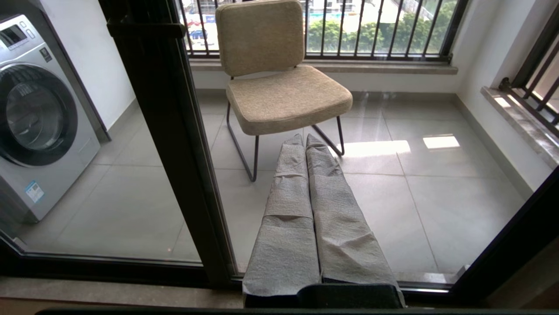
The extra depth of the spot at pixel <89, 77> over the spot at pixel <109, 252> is 0.36 m.
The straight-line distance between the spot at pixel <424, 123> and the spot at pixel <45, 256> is 2.17 m.
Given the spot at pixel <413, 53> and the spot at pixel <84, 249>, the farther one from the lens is the spot at pixel <413, 53>.
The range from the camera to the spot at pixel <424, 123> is 1.90 m.
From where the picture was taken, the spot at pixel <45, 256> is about 1.18 m away.
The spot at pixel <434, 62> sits 2.02 m from the camera.
